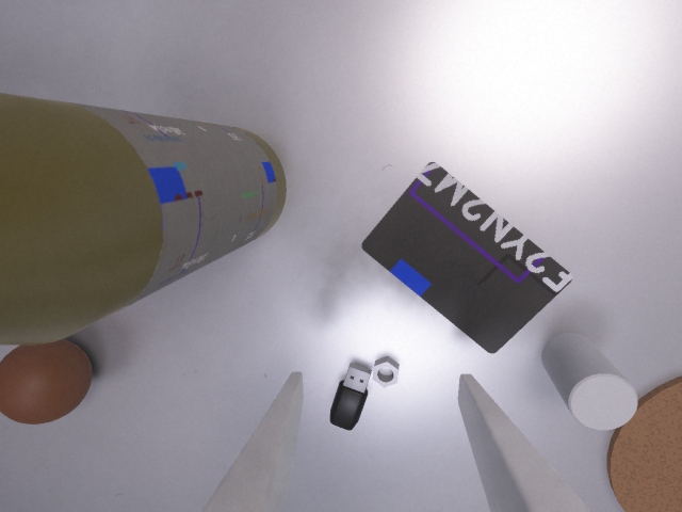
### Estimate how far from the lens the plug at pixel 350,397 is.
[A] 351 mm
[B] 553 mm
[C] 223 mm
[C] 223 mm

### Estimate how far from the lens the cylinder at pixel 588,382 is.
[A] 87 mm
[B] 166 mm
[B] 166 mm

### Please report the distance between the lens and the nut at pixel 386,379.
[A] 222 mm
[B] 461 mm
[A] 222 mm

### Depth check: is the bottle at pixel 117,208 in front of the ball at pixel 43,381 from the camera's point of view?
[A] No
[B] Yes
[B] Yes

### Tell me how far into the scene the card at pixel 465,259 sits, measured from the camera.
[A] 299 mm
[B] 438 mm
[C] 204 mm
[C] 204 mm

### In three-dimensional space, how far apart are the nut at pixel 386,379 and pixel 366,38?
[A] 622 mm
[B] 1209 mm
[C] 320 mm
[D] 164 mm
[D] 164 mm

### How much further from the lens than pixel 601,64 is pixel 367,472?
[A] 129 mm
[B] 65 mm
[B] 65 mm

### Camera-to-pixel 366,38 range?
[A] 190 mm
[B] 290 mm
[A] 190 mm

